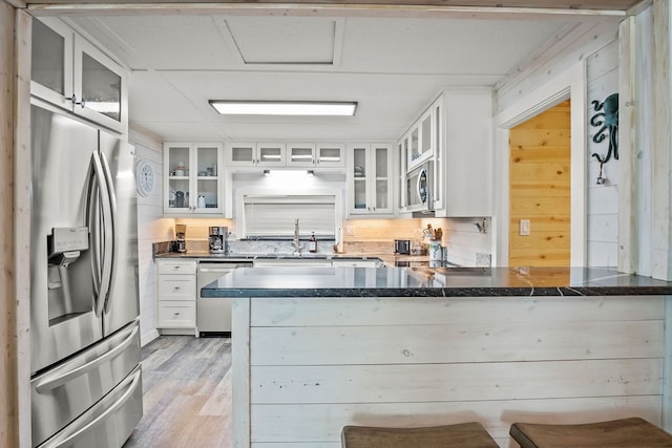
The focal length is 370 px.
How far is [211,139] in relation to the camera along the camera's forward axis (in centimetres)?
434

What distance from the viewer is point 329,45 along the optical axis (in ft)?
6.70

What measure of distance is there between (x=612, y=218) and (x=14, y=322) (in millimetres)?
2461

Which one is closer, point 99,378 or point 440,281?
point 440,281

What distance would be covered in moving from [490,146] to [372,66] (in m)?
1.08

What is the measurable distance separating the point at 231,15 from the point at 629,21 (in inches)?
60.4

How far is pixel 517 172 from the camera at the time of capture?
8.62ft

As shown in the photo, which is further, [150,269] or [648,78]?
[150,269]

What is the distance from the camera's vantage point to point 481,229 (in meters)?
2.89

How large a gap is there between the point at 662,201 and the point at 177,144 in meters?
4.47

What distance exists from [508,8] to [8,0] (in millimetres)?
1827

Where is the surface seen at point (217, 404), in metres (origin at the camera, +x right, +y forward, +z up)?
(-0.83, 2.62, -1.28)

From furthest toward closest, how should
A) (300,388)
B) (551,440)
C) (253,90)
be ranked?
1. (253,90)
2. (300,388)
3. (551,440)

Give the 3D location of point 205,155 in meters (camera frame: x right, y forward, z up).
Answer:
(-1.58, 4.50, 0.83)

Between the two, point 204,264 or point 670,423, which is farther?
point 204,264

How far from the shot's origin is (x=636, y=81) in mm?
1420

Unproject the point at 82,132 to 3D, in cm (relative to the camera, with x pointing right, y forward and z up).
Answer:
(-117, 172, 42)

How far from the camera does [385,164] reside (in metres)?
4.53

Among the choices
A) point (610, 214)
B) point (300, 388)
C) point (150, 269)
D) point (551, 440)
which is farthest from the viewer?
point (150, 269)

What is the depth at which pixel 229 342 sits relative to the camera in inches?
158

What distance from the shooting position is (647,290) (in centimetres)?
125

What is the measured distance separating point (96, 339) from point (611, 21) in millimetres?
2725

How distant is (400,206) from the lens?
14.1ft
